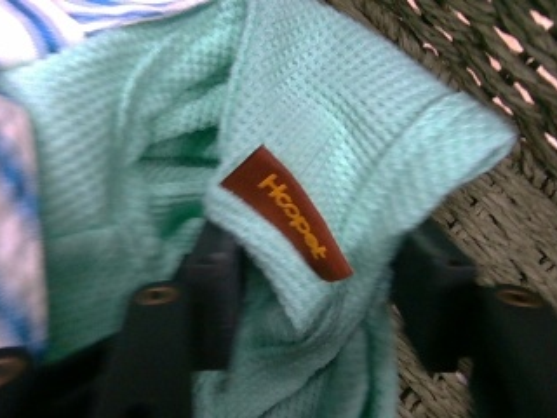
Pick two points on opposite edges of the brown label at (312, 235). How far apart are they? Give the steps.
Actual span ≈ 3.7 cm
Edges: (241, 164), (351, 274)
Span in pixels = √((351 − 241)² + (274 − 164)²) = 156 px
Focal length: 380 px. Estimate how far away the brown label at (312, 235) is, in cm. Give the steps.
Depth = focal length × actual span ÷ span in pixels = 380 × 3.7 ÷ 156 = 9.0 cm
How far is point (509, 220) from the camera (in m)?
0.122
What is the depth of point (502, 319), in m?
0.063
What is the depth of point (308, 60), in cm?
9.5
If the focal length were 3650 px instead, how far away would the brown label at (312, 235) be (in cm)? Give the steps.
Depth = focal length × actual span ÷ span in pixels = 3650 × 3.7 ÷ 156 = 86.6 cm
